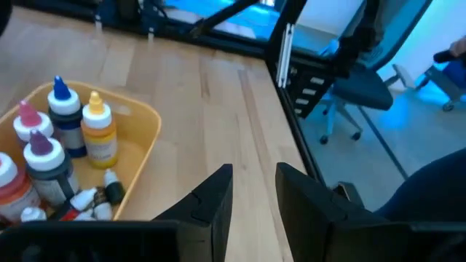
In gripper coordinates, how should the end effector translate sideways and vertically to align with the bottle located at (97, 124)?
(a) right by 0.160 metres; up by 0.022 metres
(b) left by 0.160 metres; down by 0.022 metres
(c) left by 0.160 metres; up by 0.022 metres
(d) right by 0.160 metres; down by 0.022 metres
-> (b)
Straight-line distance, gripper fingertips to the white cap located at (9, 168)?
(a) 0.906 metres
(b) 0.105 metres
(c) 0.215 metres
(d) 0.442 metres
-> (c)
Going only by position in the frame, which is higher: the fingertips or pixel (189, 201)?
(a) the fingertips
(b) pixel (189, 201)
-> (a)
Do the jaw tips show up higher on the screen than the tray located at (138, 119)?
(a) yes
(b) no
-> (b)
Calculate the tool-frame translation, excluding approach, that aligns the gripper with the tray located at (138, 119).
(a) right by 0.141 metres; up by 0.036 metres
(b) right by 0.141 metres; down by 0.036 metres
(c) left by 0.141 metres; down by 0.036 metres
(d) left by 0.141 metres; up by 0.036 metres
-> (c)
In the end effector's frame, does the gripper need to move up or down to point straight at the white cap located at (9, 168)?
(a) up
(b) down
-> (b)
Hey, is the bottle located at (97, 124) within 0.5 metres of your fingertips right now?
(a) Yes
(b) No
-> (a)
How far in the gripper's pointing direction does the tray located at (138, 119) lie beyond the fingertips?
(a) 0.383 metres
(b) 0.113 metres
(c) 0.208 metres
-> (c)
